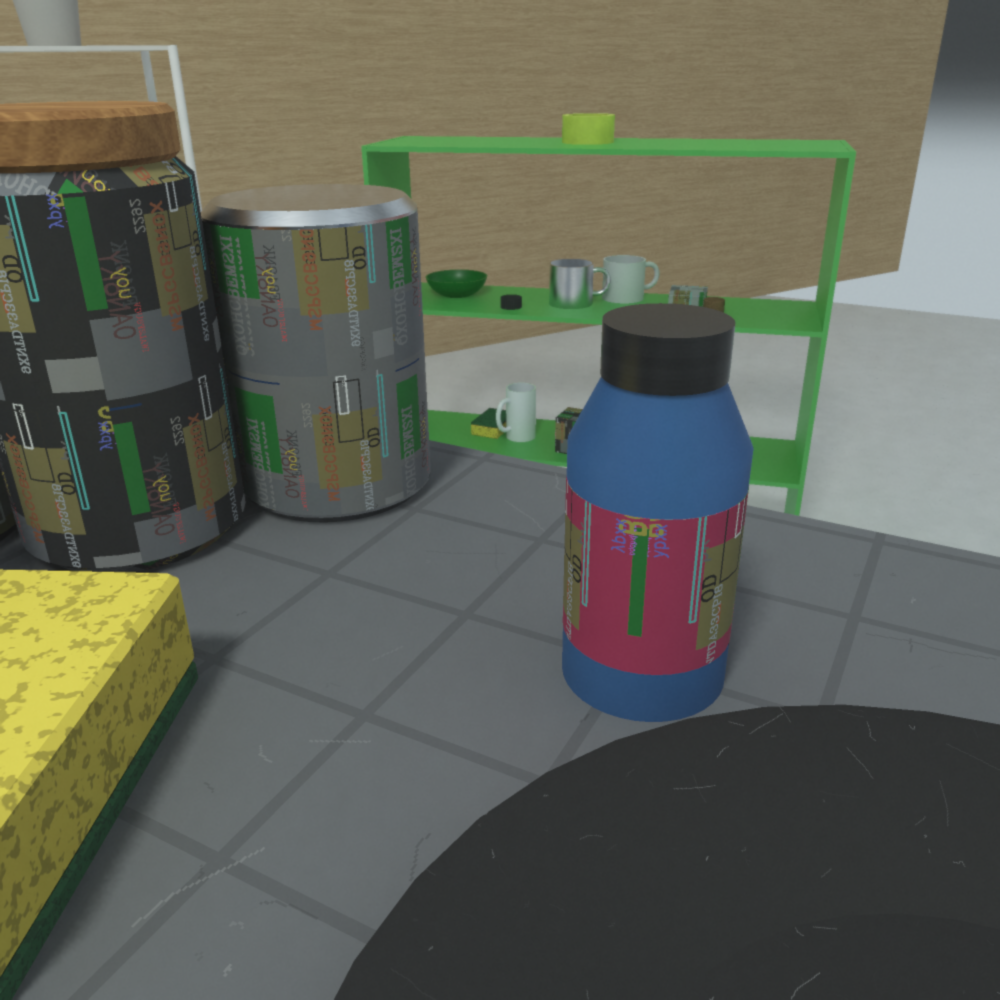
Q1. Depth to the bottle located at <655, 516>, please.
A1. 20.2 centimeters or so.

Q2. Camera-wise, the can located at <322, 346> or the spot at pixel <397, 117>, which is closer?
A2. Pretty sure it's the can located at <322, 346>.

Q3. From the bottle located at <655, 516>, how far is the can located at <322, 346>?
A3. About 14.3 centimeters apart.

